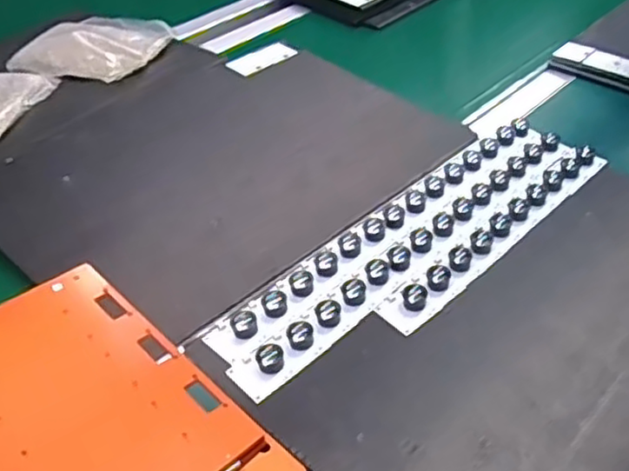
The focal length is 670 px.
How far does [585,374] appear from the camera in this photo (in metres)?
0.52

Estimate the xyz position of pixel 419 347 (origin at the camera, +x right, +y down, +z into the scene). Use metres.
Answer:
(0.089, 0.095, 0.555)

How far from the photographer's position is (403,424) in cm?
50.5

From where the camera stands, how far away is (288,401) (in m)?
0.53

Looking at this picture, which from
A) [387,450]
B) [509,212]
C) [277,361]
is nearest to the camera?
[387,450]

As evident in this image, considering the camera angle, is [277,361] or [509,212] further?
[509,212]

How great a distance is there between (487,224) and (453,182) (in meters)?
0.08

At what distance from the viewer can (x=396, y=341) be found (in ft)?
1.85

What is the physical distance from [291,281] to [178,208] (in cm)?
17.6

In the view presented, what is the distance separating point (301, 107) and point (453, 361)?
0.37 metres

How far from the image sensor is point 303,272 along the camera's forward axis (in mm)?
622

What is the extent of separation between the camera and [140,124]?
82.2 centimetres

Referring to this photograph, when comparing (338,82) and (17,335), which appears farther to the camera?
(338,82)

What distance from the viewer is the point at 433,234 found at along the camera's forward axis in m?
0.65

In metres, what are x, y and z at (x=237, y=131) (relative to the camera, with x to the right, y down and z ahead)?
(-0.084, -0.116, 0.773)

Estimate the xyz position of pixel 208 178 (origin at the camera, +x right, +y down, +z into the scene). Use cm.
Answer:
(-11.2, -6.0, 73.8)

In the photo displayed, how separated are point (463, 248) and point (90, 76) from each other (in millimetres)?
570

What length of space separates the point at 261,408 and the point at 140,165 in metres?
0.35

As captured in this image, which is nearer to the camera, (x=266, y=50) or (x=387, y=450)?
(x=387, y=450)

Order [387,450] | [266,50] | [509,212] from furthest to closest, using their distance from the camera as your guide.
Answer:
[266,50], [509,212], [387,450]

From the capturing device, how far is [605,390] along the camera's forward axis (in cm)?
50.9

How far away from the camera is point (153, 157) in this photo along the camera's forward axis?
772 mm

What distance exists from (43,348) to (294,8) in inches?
30.01
